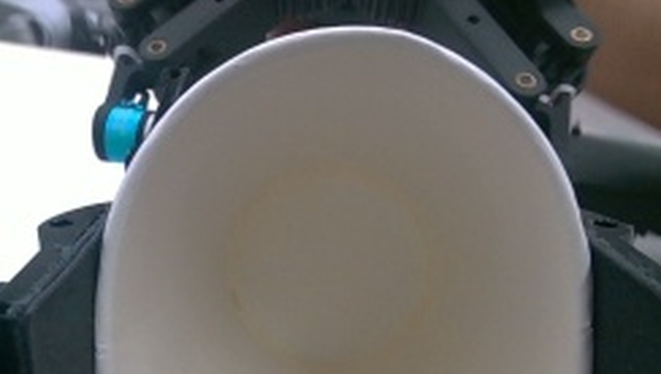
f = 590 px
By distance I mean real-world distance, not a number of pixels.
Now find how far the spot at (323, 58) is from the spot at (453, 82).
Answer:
1.9 cm
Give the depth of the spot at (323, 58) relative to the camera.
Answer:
8.8 cm
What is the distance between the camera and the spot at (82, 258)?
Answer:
7.7 cm
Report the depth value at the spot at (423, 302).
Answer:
10.8 cm
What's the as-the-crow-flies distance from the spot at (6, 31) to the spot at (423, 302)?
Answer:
198.3 cm
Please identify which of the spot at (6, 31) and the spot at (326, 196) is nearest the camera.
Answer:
the spot at (326, 196)
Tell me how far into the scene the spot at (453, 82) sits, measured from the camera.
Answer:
8.8 cm
